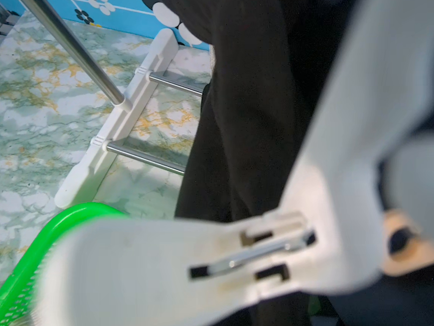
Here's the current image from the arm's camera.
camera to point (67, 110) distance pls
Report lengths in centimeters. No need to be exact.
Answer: 60
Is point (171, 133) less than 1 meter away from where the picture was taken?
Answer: yes
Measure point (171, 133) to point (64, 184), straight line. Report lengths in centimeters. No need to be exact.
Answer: 19
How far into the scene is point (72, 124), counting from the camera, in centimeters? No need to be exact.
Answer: 59
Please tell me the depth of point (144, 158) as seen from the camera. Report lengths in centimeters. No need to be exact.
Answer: 54
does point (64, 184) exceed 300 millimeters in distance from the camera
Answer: yes
